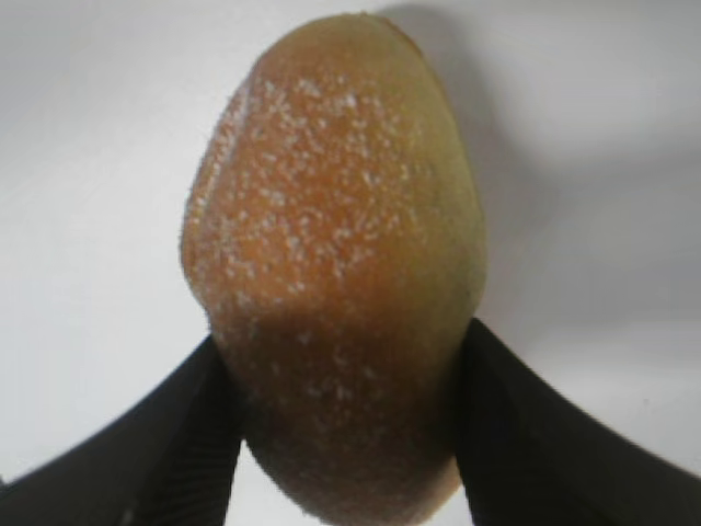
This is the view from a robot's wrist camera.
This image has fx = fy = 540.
From where this photo was taken, how far away is the spot at pixel (267, 127)?
Answer: 9.4 cm
If I'm looking through this camera, how far away is the bread at (341, 219)?
Answer: 8.7 cm
What is the Euclidean distance between the spot at pixel (119, 473) and the bread at (341, 219)?
Answer: 4.6 cm
Tell me the distance between the camera and the spot at pixel (38, 270).
Answer: 18.2 cm
